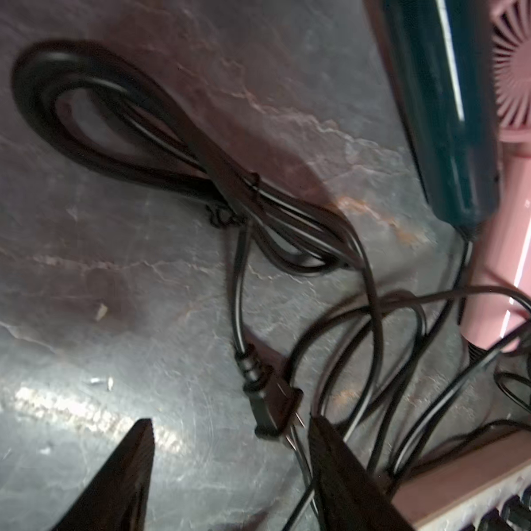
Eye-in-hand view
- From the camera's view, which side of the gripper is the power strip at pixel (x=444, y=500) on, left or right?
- right
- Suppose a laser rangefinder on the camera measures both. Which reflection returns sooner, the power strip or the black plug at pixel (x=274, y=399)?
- the black plug
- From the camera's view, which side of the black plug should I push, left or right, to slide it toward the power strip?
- left
